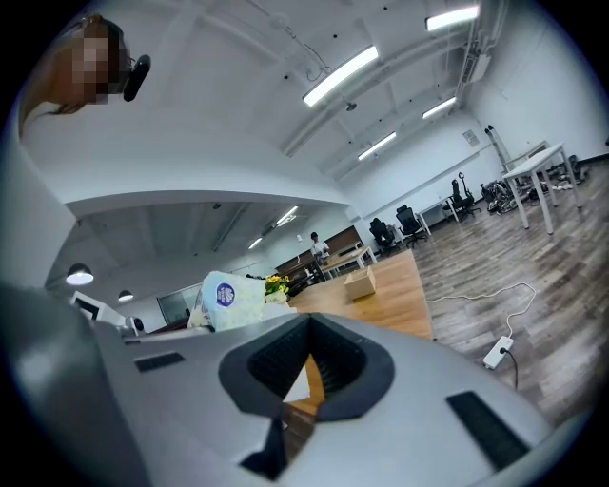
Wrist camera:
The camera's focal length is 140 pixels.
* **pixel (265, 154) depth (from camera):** 2.5 m
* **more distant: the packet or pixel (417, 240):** Pixel (417, 240)
